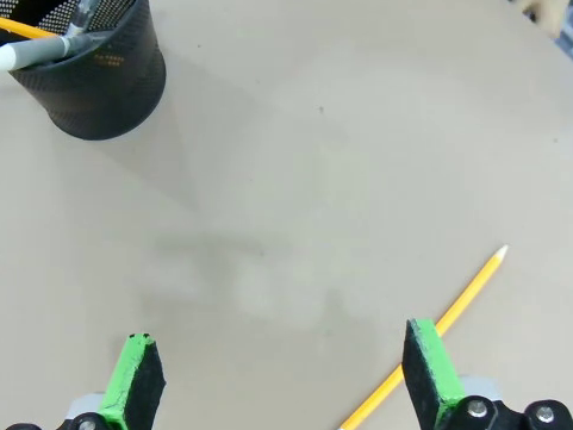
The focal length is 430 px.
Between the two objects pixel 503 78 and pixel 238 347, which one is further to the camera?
pixel 503 78

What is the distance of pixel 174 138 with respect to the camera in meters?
0.25

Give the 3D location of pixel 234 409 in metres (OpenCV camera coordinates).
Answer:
(-0.030, 0.112, 0.233)

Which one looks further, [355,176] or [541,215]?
[541,215]

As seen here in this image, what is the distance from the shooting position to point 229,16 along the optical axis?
265 millimetres

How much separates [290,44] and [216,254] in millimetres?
143

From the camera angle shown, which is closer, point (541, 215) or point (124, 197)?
point (124, 197)

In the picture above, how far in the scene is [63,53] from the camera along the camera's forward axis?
0.526 ft

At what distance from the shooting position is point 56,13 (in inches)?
8.05

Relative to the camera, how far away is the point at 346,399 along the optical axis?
24.4 cm

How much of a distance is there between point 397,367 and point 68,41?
9.90 inches

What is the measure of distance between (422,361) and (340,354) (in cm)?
14.5

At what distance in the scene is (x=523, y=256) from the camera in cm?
27.7

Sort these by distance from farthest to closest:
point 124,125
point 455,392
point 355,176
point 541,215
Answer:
point 541,215 → point 355,176 → point 124,125 → point 455,392

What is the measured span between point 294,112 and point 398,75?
0.260 ft

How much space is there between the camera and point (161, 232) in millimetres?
240

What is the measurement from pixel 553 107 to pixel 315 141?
0.21 m

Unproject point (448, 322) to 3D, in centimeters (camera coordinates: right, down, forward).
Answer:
(10.2, 6.6, 25.4)

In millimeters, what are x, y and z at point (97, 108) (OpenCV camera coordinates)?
(-96, -55, 202)

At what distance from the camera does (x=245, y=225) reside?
24.8cm

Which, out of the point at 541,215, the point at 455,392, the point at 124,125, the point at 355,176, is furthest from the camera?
the point at 541,215

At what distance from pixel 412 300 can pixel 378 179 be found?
7.9 centimetres

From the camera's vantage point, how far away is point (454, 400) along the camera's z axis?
0.09 m
